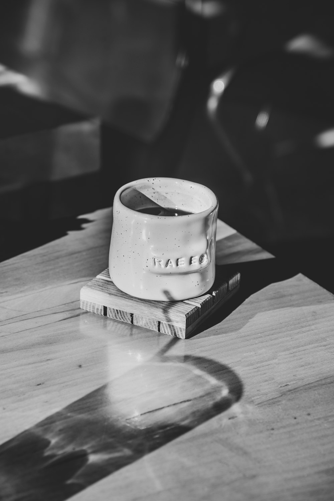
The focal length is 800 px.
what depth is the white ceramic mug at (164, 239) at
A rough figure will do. Its depth is about 62cm.
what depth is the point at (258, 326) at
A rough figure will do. Its depth is about 65cm.
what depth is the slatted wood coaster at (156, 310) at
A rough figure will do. Its depth is about 63cm.
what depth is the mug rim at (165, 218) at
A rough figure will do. Its depth is about 61cm.
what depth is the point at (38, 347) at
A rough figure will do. Its depth is about 62cm.
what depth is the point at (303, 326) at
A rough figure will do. Its depth is about 65cm.
